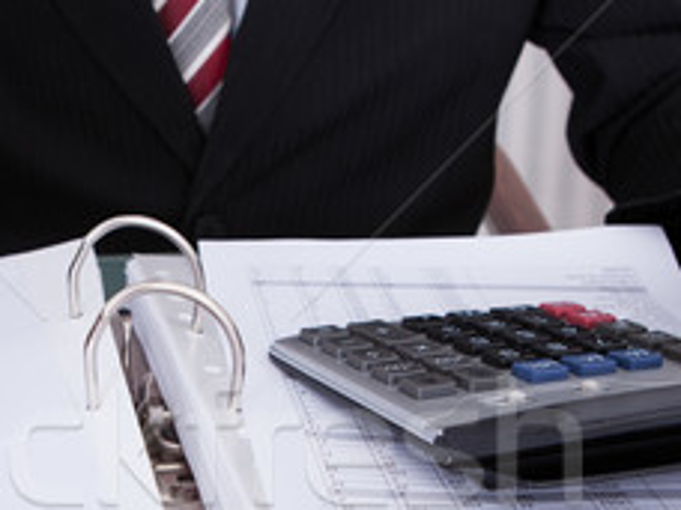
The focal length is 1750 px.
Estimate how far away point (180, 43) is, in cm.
87.4
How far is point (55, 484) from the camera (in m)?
0.46
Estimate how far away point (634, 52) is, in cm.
83.4
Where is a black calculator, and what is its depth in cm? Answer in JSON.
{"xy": [574, 386], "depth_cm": 49.5}
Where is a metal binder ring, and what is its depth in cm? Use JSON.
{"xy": [165, 290], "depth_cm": 48.2}
